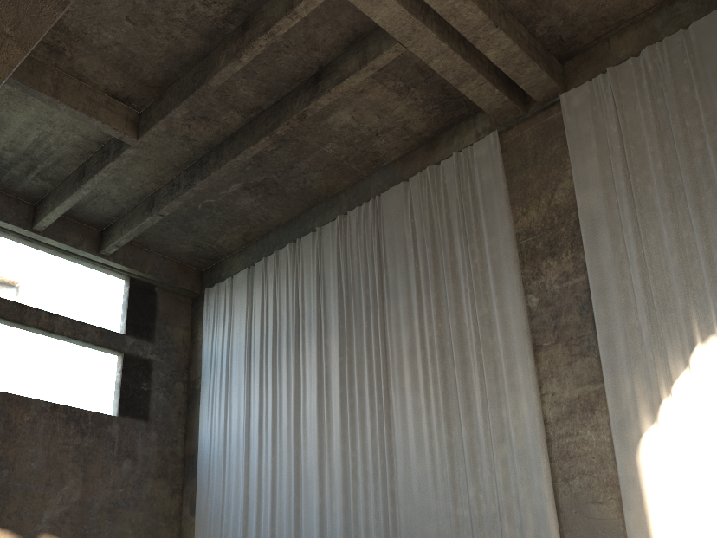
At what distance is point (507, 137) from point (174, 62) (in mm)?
5252

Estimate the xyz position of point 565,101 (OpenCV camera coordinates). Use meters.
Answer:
(3.04, -2.42, 11.59)

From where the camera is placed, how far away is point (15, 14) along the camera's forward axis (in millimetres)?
3675

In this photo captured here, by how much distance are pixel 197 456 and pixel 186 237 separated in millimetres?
4602

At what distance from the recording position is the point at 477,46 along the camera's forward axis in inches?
432

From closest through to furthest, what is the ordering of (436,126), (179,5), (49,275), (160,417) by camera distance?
1. (179,5)
2. (436,126)
3. (160,417)
4. (49,275)

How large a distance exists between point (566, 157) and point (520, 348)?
2.95 meters

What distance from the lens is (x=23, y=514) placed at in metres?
12.8

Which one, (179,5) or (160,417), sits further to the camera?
(160,417)

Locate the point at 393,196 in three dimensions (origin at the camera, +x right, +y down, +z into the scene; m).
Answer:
(0.61, -1.25, 13.55)

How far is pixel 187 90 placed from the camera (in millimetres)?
11711

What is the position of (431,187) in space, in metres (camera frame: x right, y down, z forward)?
(1.21, -1.34, 12.94)

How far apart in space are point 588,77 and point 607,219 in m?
2.51

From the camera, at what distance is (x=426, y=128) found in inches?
526

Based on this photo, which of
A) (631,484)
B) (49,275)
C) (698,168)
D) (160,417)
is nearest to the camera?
(631,484)

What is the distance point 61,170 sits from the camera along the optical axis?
45.8ft

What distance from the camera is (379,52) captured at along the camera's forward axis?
36.4ft

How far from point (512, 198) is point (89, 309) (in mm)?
33904

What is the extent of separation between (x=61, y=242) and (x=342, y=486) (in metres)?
7.53

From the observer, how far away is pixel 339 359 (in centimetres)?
1311

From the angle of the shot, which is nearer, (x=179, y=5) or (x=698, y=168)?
(x=698, y=168)

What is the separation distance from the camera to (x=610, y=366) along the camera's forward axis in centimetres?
965

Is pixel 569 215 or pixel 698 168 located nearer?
pixel 698 168
